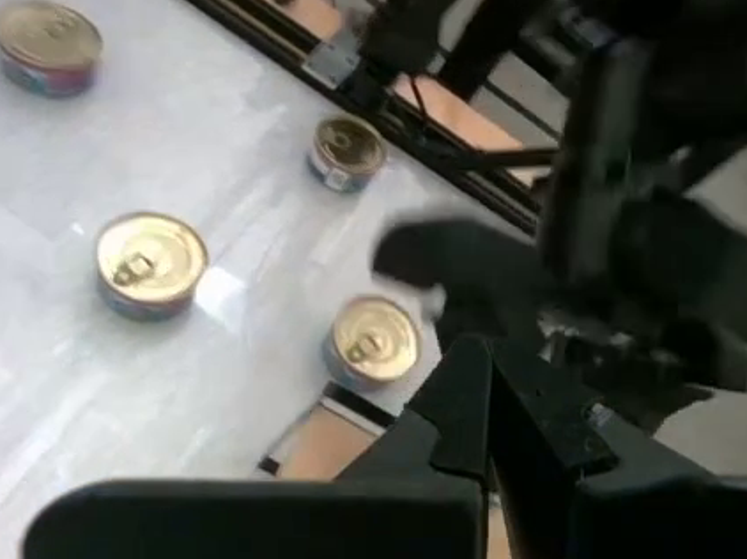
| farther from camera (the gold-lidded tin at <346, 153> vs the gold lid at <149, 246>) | The gold-lidded tin. |
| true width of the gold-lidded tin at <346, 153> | 8 cm. |
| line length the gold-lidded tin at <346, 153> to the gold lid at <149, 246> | 25 cm. |
